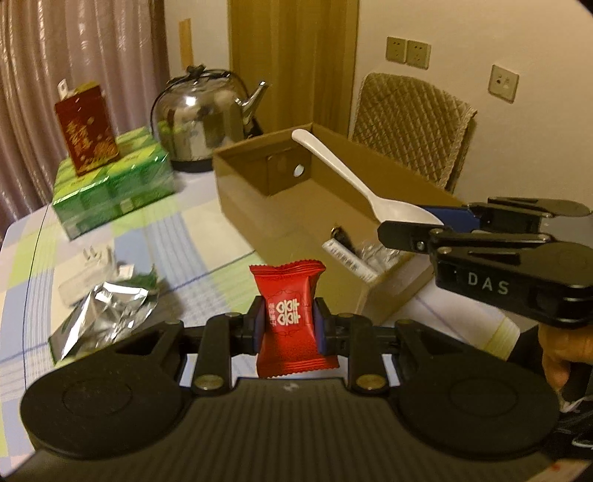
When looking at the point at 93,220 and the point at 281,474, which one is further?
the point at 93,220

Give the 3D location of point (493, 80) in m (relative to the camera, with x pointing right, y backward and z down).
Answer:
(0.559, -0.518, -0.435)

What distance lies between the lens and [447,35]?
557 millimetres

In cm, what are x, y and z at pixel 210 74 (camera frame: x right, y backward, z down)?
(-19.4, -56.0, -39.1)

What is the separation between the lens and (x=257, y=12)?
1.903 feet

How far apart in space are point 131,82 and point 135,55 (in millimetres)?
150

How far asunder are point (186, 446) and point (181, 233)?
46.3 centimetres

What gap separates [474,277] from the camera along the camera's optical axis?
0.096m

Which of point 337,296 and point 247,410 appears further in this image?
point 337,296

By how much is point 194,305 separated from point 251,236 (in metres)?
0.132

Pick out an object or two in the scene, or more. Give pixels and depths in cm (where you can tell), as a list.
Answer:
- silver foil wrapper [104, 315]: 27.3 cm
- green tissue pack [115, 185]: 45.2 cm
- padded chair [411, 119]: 75.4 cm
- white plug adapter [93, 267]
- checked tablecloth [185, 237]: 45.6 cm
- red candy packet [293, 315]: 14.1 cm

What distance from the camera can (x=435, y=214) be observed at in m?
0.178

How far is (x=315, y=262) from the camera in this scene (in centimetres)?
15.5

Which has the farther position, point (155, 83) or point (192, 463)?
point (155, 83)

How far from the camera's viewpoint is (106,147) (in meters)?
0.445

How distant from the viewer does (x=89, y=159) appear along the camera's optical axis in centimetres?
43.3

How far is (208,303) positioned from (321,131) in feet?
1.191

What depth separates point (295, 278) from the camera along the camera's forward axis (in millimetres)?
153
